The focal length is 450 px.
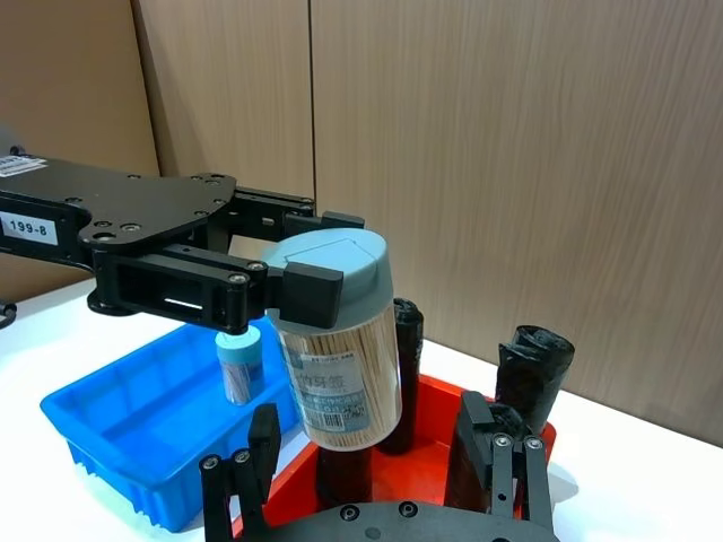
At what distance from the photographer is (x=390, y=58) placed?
1.782 ft

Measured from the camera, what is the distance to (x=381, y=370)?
17.1 centimetres

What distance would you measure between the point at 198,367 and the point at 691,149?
1.893ft

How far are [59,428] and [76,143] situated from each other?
56.4 cm

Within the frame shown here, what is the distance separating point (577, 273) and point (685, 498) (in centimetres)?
23.2

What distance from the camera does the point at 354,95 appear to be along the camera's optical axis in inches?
23.25

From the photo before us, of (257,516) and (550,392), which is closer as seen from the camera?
(257,516)

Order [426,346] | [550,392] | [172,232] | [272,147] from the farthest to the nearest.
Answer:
[272,147]
[426,346]
[550,392]
[172,232]

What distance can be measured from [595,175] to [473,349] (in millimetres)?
273

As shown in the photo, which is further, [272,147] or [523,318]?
[272,147]

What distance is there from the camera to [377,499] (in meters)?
0.404

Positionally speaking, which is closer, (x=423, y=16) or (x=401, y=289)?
(x=423, y=16)

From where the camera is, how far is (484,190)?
0.527 metres

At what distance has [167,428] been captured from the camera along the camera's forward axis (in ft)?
1.568

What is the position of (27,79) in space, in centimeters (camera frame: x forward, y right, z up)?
(68.0, -51.2, 29.6)

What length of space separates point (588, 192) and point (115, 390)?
53.8cm

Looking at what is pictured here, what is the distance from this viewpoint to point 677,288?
0.441 metres

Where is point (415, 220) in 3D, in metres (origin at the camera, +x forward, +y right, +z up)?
(0.598, 0.074, 0.068)

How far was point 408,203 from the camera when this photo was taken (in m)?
0.595

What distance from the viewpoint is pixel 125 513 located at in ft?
1.269

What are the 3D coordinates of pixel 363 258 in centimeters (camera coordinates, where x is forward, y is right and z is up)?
(15.6, 0.1, 0.5)

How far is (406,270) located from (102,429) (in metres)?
0.412

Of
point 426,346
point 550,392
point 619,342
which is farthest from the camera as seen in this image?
point 426,346
